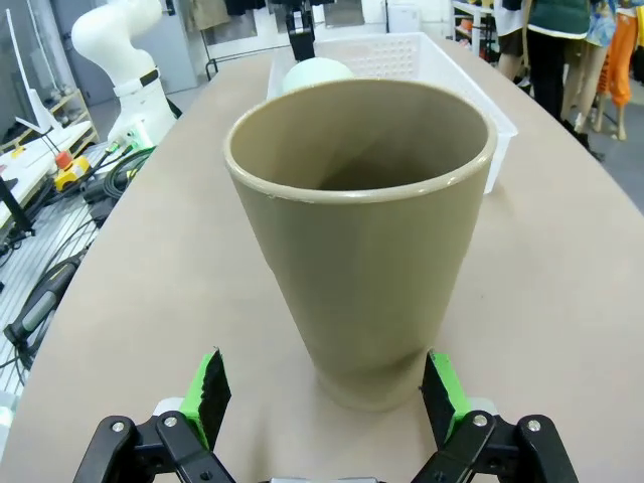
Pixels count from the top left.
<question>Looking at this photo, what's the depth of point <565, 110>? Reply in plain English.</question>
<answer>The depth is 69.5 inches.</answer>
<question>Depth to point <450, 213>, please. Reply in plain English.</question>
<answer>About 3.5 inches from the camera.</answer>
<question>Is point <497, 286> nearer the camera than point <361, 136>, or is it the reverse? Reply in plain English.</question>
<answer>It's point <361, 136>.</answer>
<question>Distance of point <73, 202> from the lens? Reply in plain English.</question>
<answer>About 28.0 inches.</answer>
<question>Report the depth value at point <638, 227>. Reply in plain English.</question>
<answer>About 10.5 inches.</answer>
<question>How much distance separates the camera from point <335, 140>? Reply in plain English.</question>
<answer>Looks like 5.8 inches.</answer>
